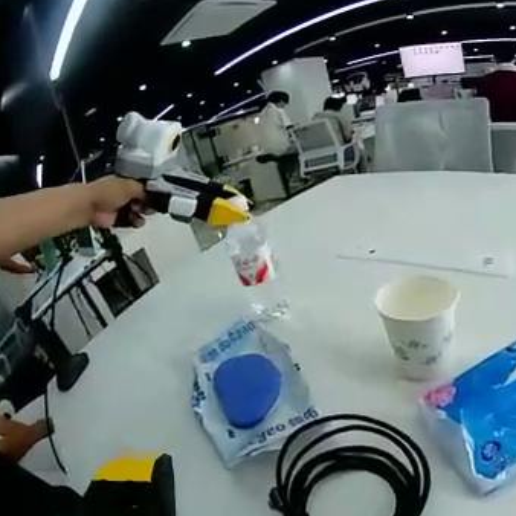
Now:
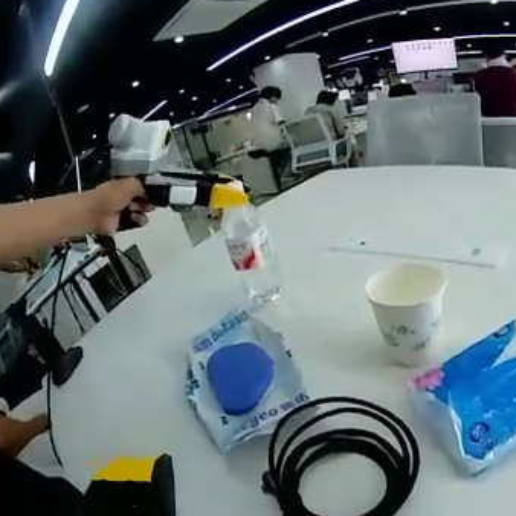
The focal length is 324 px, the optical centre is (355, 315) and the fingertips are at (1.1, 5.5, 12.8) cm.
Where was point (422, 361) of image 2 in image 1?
[433, 375]
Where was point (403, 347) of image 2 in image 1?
[414, 361]
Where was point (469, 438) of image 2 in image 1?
[481, 458]
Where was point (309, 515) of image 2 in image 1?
out of view
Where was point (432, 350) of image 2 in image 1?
[444, 364]
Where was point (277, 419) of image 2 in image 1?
[285, 435]
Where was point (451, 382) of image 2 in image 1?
[463, 400]
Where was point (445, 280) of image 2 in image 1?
[457, 294]
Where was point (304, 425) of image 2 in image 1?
[313, 442]
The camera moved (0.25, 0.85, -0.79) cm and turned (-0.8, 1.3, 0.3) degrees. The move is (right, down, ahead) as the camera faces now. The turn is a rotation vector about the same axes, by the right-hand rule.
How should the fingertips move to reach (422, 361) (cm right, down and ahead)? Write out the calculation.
In image 1: (433, 375)
Lens distortion: small
With the camera's turn undone = (433, 375) rotated by (0.8, -1.3, -0.3) degrees = (425, 370)
Disparity in y = 370 - 361 = 9 px, too small to triangulate
Depth by eye ≈ 32.4 cm
Right of the camera = (x - centre x) · depth / focal length = (422 - 355) · 32.4 / 324 = 6.7 cm
Down from the camera = (y - centre y) · depth / focal length = (361 - 315) · 32.4 / 324 = 4.6 cm
From the fingertips = (right, down, depth) - fingertips = (6.7, 4.6, 32.4) - (1.1, 5.5, 12.8) = (5.6, -0.9, 19.6) cm
Would closing now pinch that exact spot? no
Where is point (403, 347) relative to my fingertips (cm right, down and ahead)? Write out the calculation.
In image 1: (414, 361)
Lens distortion: small
With the camera's turn undone = (414, 361) rotated by (0.8, -1.3, -0.3) degrees = (407, 356)
Disparity in y = 356 - 347 = 9 px, too small to triangulate
Depth by eye ≈ 31.0 cm
Right of the camera = (x - centre x) · depth / focal length = (403 - 355) · 31.0 / 324 = 4.6 cm
Down from the camera = (y - centre y) · depth / focal length = (347 - 315) · 31.0 / 324 = 3.1 cm
From the fingertips = (right, down, depth) - fingertips = (4.6, 3.1, 31.0) - (1.1, 5.5, 12.8) = (3.5, -2.4, 18.2) cm
Would closing now pinch that exact spot? no
